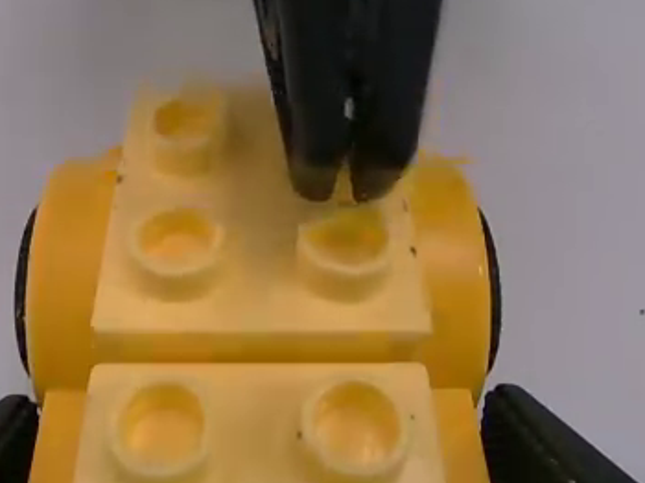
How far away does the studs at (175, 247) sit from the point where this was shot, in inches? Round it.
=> 3 in
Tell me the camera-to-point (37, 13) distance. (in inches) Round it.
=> 6 in
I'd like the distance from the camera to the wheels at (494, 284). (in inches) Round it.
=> 4 in
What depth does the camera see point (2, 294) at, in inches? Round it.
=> 5 in
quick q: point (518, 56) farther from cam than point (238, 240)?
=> Yes
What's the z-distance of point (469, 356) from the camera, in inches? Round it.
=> 3 in
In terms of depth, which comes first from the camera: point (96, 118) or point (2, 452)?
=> Point (2, 452)
